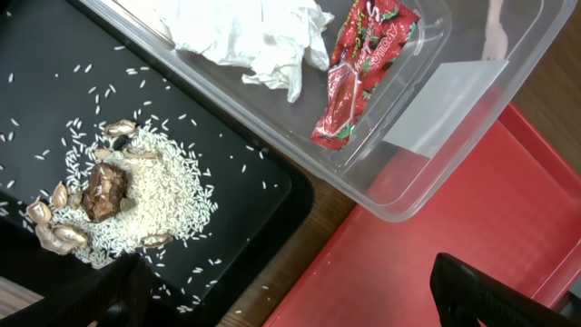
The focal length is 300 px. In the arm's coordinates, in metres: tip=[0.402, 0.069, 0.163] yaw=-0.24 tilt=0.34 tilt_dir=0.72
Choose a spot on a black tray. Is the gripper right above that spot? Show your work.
Black tray: at (245, 182)
Spot straight below the gripper: (248, 166)
Offset right in the image ≈ -0.004 m
Offset up in the image ≈ -0.014 m
Image right, in the arm's axes = (cos(yaw), sin(yaw)) = (cos(-0.24), sin(-0.24)) = (0.971, -0.238)
Image up, in the arm's axes = (-sin(yaw), cos(yaw)) = (0.238, 0.971)
Move = offset right × image right + offset up × image up = -0.004 × (0.971, -0.238) + (-0.014) × (0.238, 0.971) = (-0.007, -0.013) m
Target = tip + move = (0.402, 0.069) + (-0.007, -0.013) = (0.395, 0.056) m
Length of the move = √((-0.007)² + (-0.013)²) = 0.015 m
Lined up (within 0.02 m)? 0.015 < 0.02, so yes
